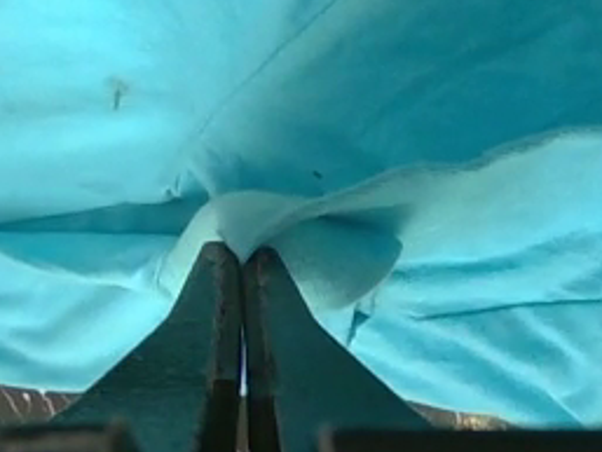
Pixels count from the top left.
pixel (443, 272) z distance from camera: 27.6 cm.
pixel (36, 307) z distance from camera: 44.8 cm.
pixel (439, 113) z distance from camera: 26.3 cm.
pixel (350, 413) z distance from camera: 8.3 cm.
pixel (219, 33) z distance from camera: 28.5 cm.
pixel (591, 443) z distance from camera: 3.5 cm.
